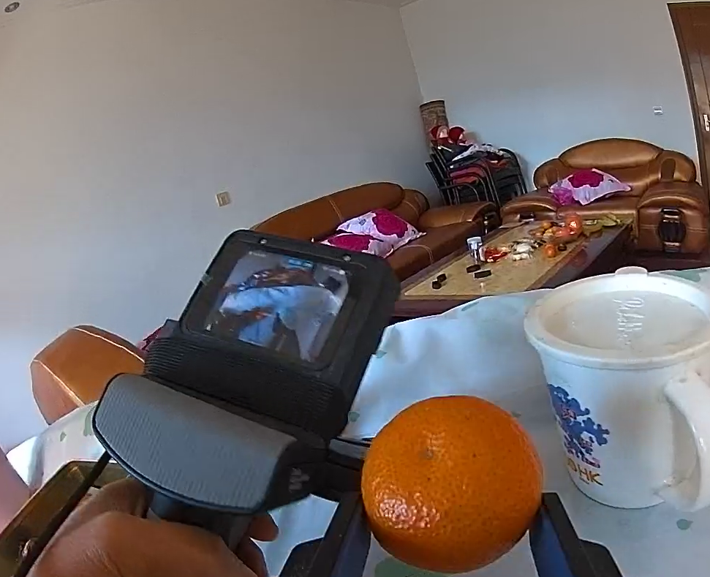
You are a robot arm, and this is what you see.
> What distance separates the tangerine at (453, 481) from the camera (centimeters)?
9 centimeters
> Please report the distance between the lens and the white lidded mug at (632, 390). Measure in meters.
0.15 meters
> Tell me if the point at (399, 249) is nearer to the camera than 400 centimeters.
yep
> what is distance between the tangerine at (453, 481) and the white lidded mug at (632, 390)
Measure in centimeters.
10 centimeters
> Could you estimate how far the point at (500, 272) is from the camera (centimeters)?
170 centimeters
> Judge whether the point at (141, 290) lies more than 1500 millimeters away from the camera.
yep
